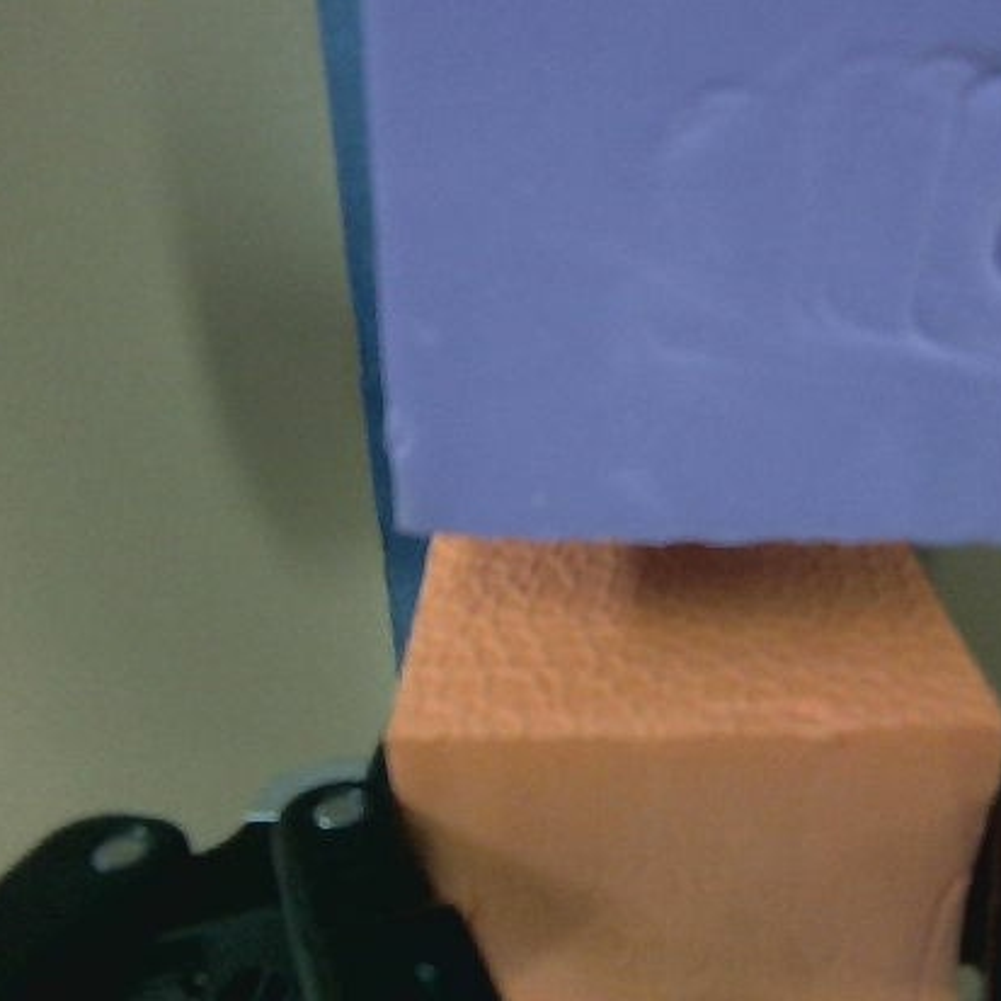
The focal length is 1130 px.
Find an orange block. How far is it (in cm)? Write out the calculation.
Position in the image: (691, 735)
Edges: (390, 767), (996, 780)
Size in pixels = √((996 - 390)² + (780 - 767)²) = 606 px
Real size ≈ 5.7 cm
Depth = focal length × real size / size in pixels = 1130 × 5.7 / 606 = 10.6 cm
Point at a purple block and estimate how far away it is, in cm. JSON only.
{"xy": [740, 175], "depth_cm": 8.9}
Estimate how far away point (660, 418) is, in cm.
9.6
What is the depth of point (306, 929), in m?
0.095
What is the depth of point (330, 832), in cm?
10.5
